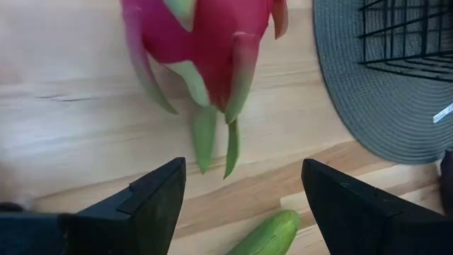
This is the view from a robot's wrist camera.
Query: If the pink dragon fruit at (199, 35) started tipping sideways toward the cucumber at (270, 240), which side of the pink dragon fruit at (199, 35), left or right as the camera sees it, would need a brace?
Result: right
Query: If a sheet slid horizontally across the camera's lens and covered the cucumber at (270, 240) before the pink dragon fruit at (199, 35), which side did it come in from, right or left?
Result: right
